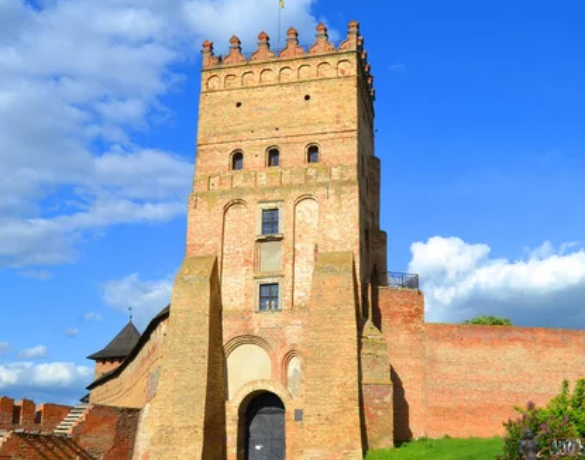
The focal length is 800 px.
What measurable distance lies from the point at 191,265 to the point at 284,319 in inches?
172

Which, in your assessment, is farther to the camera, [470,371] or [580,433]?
[470,371]

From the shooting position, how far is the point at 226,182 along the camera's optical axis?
1341 inches

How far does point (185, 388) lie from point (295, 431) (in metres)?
4.41

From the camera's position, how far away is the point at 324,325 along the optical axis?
29.6m

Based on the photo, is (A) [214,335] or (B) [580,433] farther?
(A) [214,335]

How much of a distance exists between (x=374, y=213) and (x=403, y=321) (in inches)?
281

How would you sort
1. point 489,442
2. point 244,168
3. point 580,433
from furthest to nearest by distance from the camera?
point 244,168 → point 489,442 → point 580,433

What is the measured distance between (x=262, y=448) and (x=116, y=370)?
12423 millimetres

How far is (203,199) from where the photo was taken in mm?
33952

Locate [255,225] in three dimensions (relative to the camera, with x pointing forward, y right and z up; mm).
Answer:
(32971, -1496, 200)

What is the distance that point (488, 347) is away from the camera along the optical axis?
32.5 meters

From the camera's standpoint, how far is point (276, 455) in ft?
101

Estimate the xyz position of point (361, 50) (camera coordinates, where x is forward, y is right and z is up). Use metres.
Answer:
(35.70, 3.08, 7.99)

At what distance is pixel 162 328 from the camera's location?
3402 cm

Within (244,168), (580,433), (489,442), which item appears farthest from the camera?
(244,168)

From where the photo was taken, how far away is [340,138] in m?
33.2

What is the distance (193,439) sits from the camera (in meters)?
29.0

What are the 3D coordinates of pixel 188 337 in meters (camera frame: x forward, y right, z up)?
(30.76, -3.98, -4.13)

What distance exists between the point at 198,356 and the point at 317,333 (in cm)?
466

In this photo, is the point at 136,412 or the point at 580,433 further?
the point at 136,412

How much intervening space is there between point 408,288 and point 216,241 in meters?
8.18

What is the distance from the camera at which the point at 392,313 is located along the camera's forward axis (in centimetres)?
3248
